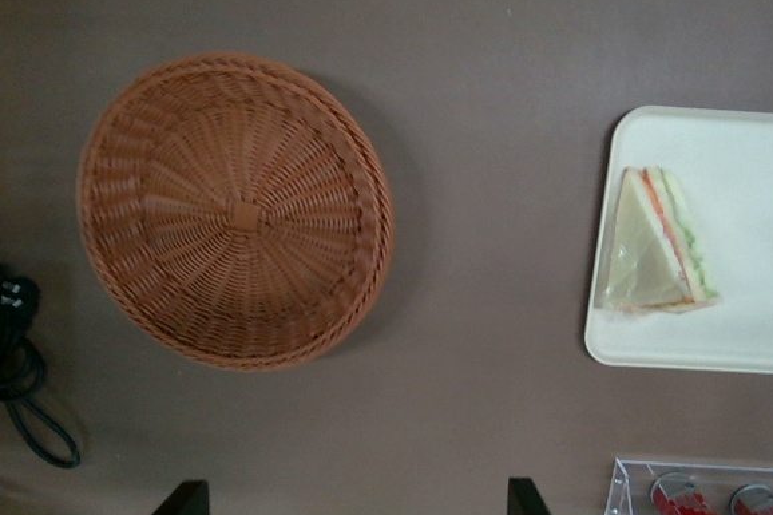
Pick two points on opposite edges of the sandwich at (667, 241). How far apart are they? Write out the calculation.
Real size ≈ 13.2 cm
Edges: (656, 311), (677, 184)
Size in pixels = sqrt((677 - 656)^2 + (311 - 184)^2) = 129 px
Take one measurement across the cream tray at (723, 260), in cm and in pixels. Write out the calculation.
Real size ≈ 27.2 cm
Edges: (718, 371), (732, 112)
Size in pixels = sqrt((732 - 718)^2 + (371 - 112)^2) = 259 px
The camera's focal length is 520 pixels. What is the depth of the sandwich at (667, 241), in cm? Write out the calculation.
Depth = focal length * real size / size in pixels = 520 * 13.2 / 129 = 53.2 cm
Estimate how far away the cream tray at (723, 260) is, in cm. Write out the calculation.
Depth = focal length * real size / size in pixels = 520 * 27.2 / 259 = 54.6 cm
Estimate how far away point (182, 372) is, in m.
0.577
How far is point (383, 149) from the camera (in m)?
0.512
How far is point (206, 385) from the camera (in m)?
0.581
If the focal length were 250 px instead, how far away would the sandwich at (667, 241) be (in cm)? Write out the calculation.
Depth = focal length * real size / size in pixels = 250 * 13.2 / 129 = 25.6 cm
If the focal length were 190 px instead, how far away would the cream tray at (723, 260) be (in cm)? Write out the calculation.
Depth = focal length * real size / size in pixels = 190 * 27.2 / 259 = 20.0 cm
